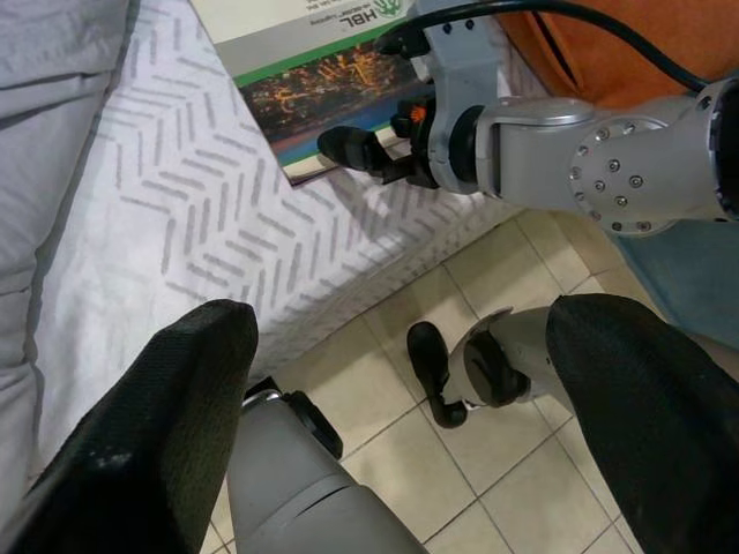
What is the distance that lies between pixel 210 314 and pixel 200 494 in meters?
0.031

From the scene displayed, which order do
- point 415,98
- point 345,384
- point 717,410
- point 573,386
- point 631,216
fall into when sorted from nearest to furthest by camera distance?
1. point 717,410
2. point 573,386
3. point 631,216
4. point 415,98
5. point 345,384

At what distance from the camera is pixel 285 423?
357 millimetres

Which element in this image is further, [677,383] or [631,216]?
[631,216]

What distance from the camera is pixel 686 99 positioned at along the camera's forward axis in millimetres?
196

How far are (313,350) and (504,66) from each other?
54.0 cm

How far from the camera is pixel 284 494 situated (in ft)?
0.835

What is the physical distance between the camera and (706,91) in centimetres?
18.7

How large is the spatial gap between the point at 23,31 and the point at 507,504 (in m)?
0.906

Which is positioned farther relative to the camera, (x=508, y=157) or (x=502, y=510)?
(x=502, y=510)

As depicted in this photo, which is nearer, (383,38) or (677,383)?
(677,383)

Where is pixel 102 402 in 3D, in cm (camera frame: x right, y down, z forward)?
(-3.7, 1.7, 6.4)

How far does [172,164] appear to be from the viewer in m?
0.348

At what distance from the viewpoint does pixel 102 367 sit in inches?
12.69

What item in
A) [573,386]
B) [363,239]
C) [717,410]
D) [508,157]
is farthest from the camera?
[363,239]

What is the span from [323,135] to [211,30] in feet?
0.436

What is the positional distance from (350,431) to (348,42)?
60.9 cm

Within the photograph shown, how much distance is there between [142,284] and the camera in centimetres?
33.2

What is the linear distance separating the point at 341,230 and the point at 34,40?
24.4 cm

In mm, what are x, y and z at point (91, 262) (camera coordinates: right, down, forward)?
(-197, -11, 324)

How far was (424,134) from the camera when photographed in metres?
0.306

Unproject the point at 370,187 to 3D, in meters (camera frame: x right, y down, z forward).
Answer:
(-0.002, -0.075, 0.386)

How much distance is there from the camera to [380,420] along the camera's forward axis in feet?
2.637
